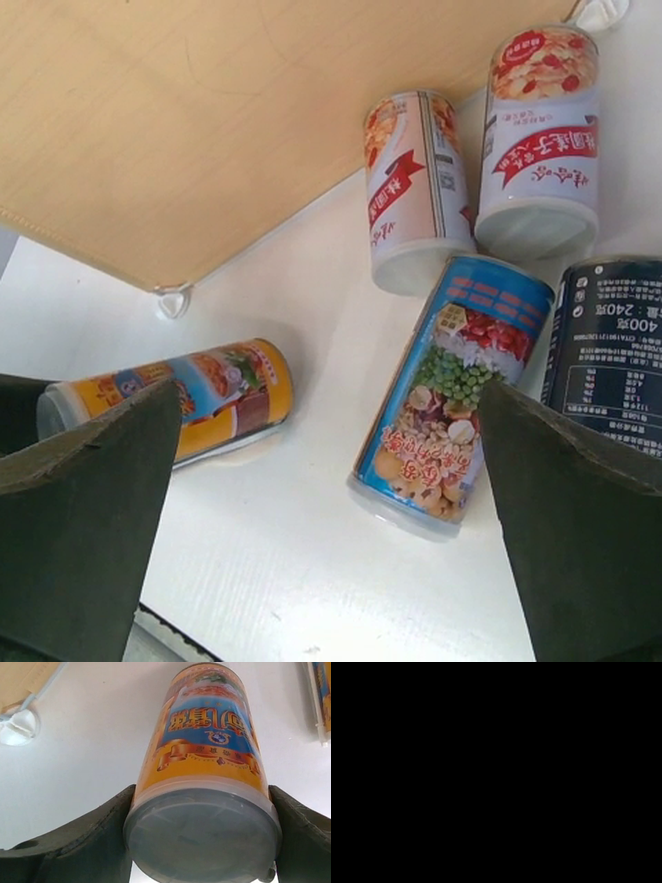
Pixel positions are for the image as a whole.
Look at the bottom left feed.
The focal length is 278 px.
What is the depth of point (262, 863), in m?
0.109
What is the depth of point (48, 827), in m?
0.235
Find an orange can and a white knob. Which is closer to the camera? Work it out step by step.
Orange can: at (205, 745), depth ≈ 11.7 cm
White knob: at (17, 723), depth ≈ 22.4 cm
Depths: 11.7 < 22.4
Closer to the camera: orange can
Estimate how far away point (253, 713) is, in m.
0.249
